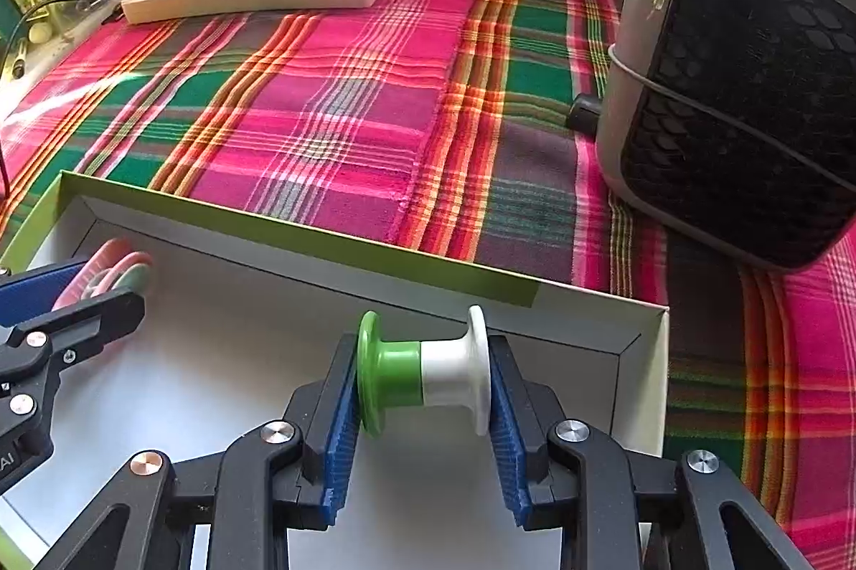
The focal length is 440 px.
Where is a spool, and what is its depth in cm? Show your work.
Location: (448, 372)
Endpoints: (356, 373), (490, 370)
Size in pixels = sqrt((490 - 356)^2 + (373 - 370)^2) = 134 px
True size ≈ 3.0 cm
Depth = focal length * true size / size in pixels = 440 * 3.0 / 134 = 9.9 cm
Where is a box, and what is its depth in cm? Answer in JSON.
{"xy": [423, 563], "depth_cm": 10.0}
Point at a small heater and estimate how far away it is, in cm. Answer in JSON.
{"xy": [774, 68], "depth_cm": 9.0}
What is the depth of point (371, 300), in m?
0.15
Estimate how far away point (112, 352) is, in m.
0.14
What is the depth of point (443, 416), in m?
0.12
